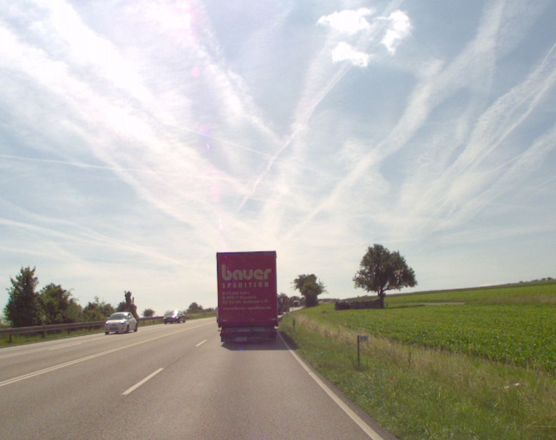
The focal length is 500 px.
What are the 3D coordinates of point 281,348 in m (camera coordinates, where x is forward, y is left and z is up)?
(18.11, -0.06, -4.68)

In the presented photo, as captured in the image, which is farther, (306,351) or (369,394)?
(306,351)

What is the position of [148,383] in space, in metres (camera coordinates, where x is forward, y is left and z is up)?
(9.86, 2.75, -3.32)

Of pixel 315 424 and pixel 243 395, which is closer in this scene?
pixel 315 424

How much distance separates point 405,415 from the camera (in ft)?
20.3

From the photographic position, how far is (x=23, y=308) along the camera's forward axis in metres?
31.6

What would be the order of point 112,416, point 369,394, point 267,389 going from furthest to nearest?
1. point 267,389
2. point 369,394
3. point 112,416

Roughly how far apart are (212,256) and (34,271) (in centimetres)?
2000

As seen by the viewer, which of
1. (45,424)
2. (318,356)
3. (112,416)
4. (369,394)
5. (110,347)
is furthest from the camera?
(110,347)

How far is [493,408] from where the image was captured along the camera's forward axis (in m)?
7.58

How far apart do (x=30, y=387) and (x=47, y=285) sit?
31822 mm

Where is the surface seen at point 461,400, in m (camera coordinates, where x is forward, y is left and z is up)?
(8.08, -2.94, -2.88)

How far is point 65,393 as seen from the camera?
8.66 metres

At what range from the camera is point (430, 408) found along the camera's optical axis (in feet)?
22.6

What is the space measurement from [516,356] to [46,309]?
3082 cm

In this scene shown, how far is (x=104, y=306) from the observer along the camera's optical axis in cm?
4963

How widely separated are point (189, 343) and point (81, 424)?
16.2 meters

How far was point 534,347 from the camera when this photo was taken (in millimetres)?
18614

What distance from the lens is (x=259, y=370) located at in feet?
39.0

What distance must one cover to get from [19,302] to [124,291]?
2386 cm

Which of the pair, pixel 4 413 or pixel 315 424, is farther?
pixel 4 413

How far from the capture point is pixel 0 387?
9655 mm

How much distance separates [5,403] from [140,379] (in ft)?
10.0
